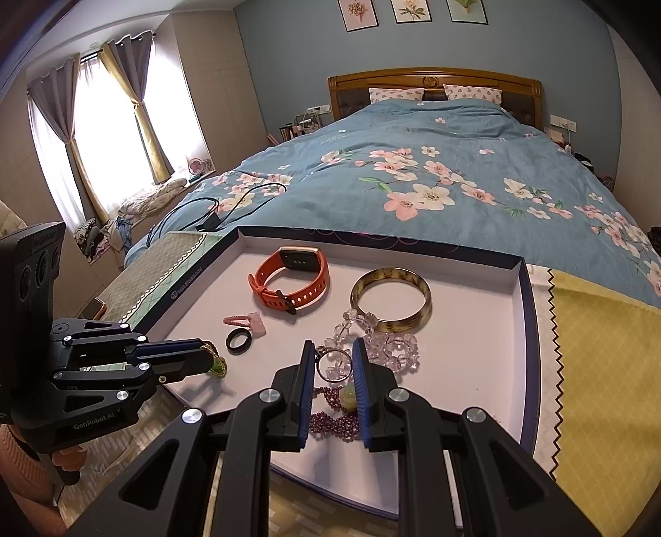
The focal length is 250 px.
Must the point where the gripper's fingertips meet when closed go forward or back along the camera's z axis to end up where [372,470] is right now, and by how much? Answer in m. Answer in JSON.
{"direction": "back", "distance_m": 0.021}

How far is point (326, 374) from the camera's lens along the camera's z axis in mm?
158

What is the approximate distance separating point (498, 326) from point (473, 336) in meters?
0.024

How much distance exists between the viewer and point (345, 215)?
0.437 m

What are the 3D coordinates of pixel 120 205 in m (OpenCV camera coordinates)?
(-1.871, -0.719, 1.582)

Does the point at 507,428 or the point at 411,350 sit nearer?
the point at 507,428

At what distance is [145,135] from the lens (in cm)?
157.0

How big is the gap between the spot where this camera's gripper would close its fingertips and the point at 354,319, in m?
0.053

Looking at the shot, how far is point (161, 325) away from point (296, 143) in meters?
1.250

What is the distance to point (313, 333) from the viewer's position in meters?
0.186

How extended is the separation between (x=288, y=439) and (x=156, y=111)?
280.7 centimetres

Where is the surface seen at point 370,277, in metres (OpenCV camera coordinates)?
(0.032, -0.007, 0.208)

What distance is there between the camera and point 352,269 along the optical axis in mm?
228

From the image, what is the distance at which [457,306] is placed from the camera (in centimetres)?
17.7

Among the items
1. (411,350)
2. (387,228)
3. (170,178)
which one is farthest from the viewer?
(170,178)

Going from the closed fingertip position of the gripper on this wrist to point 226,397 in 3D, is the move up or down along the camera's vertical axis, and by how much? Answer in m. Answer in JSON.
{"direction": "down", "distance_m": 0.042}

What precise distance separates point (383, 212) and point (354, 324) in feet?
0.949

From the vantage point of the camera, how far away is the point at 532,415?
0.085 metres

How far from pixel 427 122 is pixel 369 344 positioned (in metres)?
1.374

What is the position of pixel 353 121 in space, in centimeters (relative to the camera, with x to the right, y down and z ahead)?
(14.0, -105.2, 137.1)

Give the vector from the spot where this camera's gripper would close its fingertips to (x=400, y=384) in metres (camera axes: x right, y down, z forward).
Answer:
(0.041, 0.024, 0.014)

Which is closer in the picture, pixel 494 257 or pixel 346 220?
pixel 494 257

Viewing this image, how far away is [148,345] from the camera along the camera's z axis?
13.2 centimetres

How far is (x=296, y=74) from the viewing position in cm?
182.6

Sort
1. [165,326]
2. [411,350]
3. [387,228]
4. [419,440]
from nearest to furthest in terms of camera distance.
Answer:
[419,440]
[411,350]
[165,326]
[387,228]

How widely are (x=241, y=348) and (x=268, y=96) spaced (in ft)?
9.567

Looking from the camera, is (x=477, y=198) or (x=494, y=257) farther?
(x=477, y=198)
